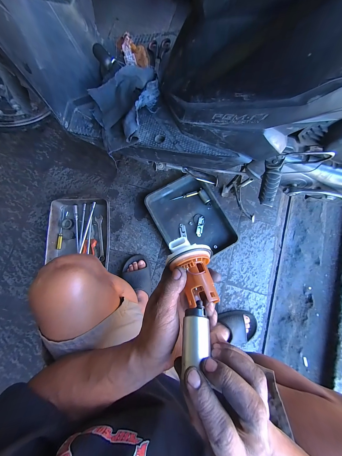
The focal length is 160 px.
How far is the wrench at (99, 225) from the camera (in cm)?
69.6
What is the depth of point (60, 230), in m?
0.69
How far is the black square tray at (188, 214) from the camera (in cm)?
70.0
